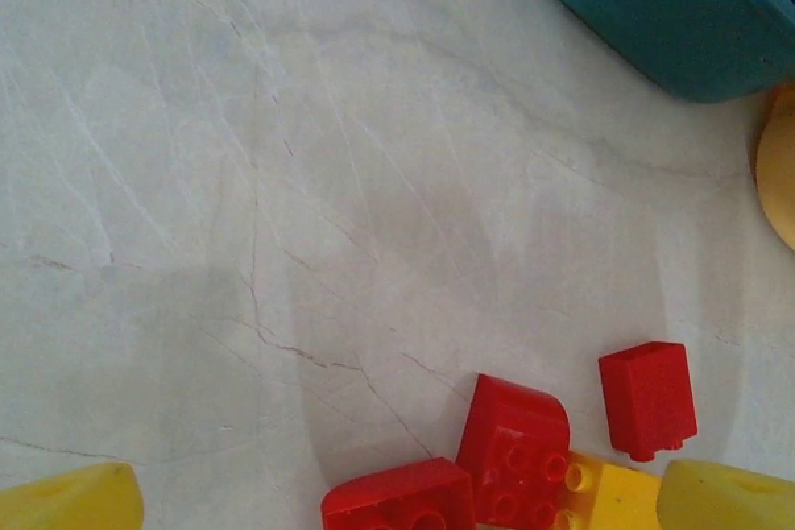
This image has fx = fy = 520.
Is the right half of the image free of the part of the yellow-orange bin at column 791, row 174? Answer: no
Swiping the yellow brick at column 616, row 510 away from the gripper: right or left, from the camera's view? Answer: right
